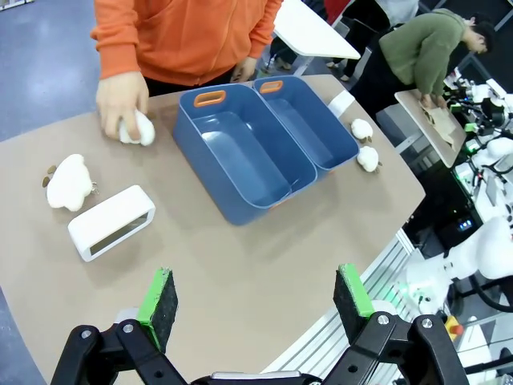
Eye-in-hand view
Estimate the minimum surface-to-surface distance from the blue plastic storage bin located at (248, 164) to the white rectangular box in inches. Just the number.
4.9
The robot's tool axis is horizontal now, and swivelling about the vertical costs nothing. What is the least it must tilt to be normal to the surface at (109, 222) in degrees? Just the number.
88
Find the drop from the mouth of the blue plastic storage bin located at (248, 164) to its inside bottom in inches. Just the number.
3.4
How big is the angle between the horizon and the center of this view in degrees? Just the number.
50
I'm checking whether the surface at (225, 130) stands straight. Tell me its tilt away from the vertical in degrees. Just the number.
87
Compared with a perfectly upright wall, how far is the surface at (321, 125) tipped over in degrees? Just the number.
3
